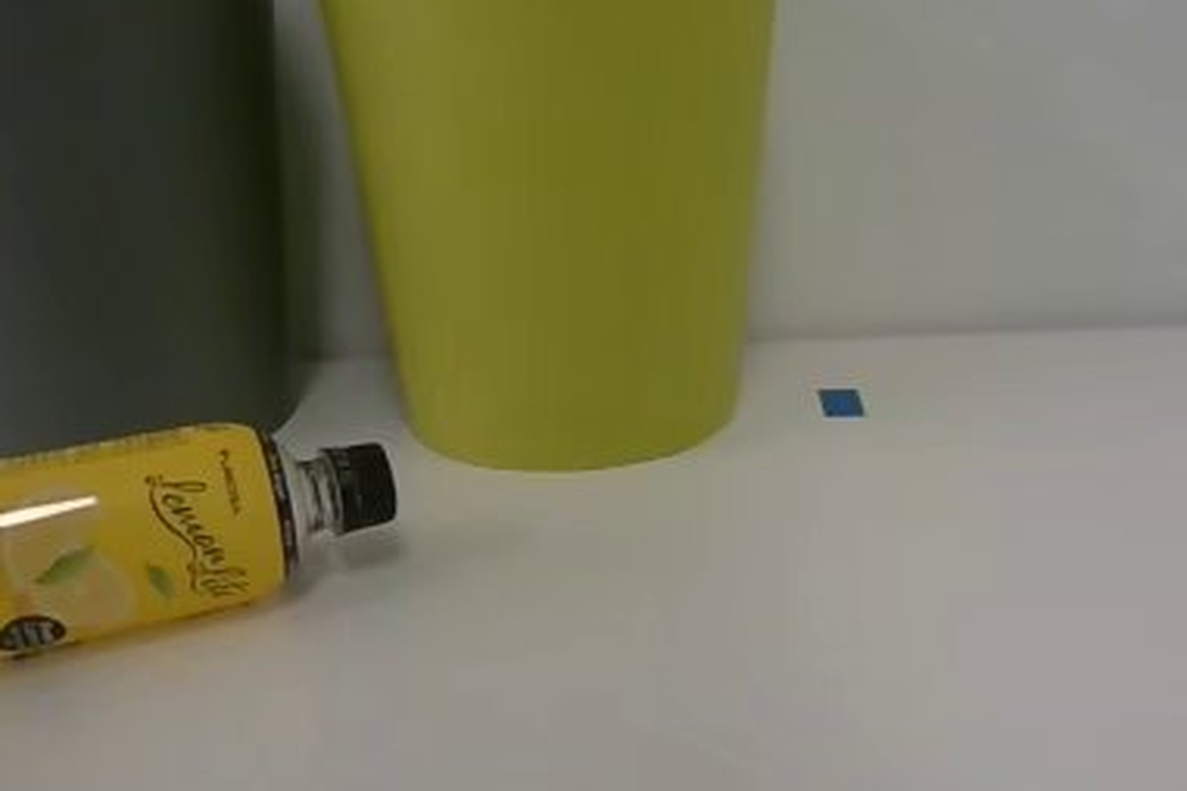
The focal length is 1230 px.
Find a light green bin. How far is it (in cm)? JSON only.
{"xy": [556, 151], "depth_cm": 46.6}
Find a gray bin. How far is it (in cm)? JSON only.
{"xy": [73, 179], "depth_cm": 48.4}
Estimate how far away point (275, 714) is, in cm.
37.4
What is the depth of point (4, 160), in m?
0.474
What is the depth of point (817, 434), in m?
0.559
